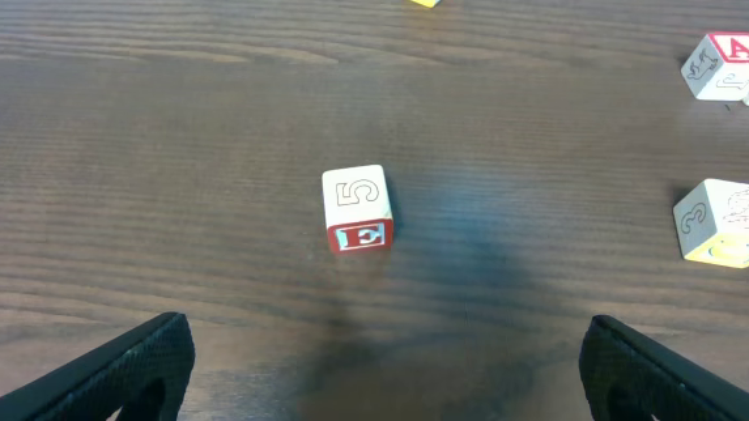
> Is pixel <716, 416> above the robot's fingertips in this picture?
No.
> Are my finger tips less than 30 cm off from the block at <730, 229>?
Yes.
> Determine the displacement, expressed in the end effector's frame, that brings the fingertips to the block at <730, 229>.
15.7 cm to the right / 2.9 cm down / 9.2 cm forward.
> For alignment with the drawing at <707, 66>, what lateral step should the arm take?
20.5 cm to the right.
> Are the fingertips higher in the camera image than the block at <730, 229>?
No.
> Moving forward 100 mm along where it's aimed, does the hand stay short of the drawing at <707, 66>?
Yes.
